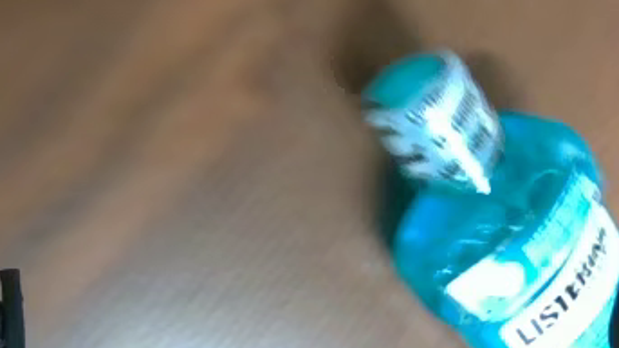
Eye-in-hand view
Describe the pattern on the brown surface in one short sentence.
The brown surface has blurry, wood-like streaks in lighter and darker shades.
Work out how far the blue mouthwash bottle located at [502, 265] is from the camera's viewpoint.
Roughly 7.5 in.
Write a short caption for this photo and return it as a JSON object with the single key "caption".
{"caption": "A blue Listerine bottle on a brown surface"}
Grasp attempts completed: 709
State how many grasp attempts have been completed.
709 grasp attempts
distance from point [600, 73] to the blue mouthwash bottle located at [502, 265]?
Straight line: 4.7 in.
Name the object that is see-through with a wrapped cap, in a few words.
a bottle of mouthwash
